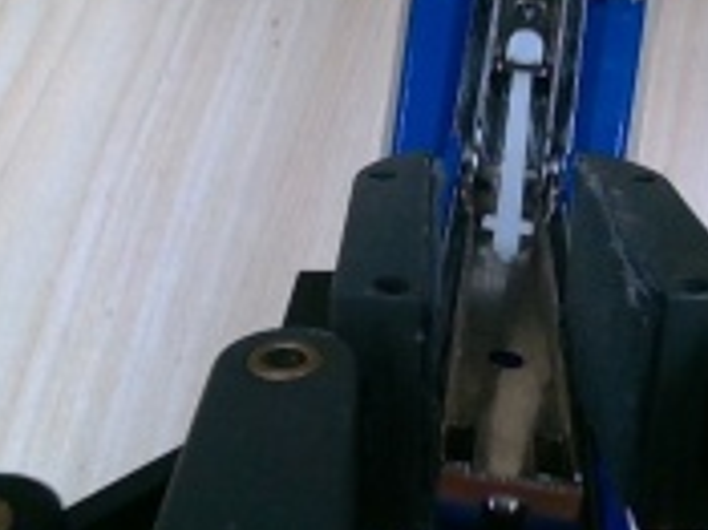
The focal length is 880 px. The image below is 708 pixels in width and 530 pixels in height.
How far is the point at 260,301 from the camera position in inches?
7.64

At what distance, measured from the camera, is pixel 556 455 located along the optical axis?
9.0 centimetres

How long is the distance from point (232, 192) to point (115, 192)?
1.05 inches

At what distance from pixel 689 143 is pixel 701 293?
0.141 metres

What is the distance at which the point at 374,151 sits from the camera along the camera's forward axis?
20.5cm

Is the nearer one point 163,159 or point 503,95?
point 503,95

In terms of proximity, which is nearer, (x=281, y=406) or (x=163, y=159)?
(x=281, y=406)

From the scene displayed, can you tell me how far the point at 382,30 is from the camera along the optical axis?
21.8 centimetres

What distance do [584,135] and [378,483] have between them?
128mm

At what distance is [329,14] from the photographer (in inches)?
8.69

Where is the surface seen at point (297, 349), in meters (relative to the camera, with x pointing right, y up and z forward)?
(-0.004, -0.007, 0.074)

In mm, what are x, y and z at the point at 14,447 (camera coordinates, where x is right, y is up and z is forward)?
(-68, -37, 187)

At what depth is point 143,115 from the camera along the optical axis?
0.700 feet

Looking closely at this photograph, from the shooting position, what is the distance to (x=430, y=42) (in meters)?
0.201

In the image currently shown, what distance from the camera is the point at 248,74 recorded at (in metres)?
0.216

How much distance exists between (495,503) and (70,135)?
6.31 inches

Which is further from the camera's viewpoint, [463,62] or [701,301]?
[463,62]

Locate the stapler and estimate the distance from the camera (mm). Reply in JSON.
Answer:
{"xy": [608, 50], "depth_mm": 197}
